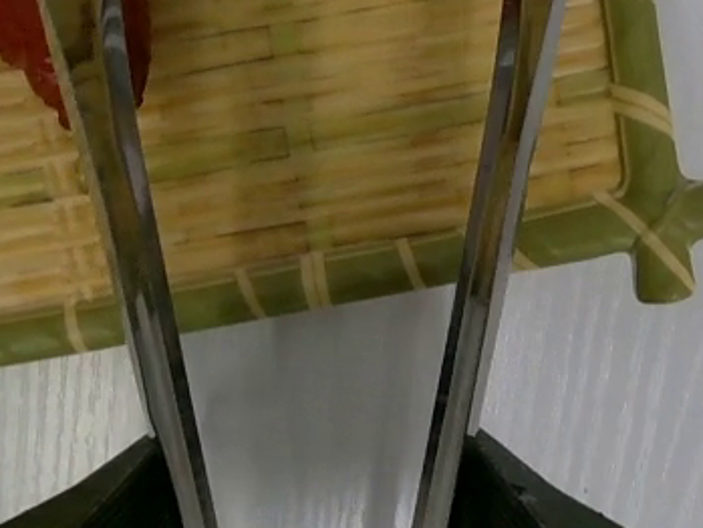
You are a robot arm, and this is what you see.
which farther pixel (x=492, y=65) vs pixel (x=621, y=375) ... Pixel (x=621, y=375).
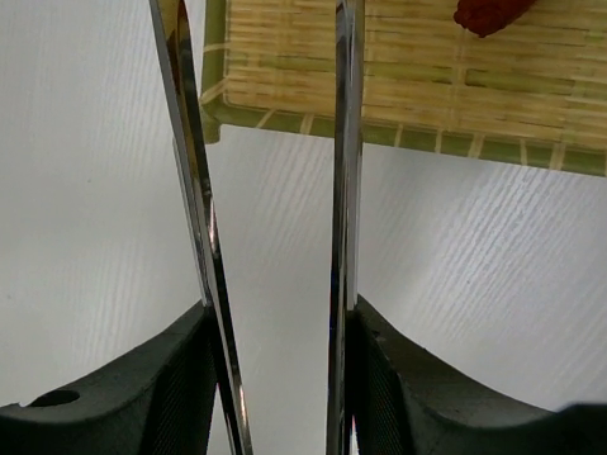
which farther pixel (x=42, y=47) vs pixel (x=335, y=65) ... Pixel (x=42, y=47).
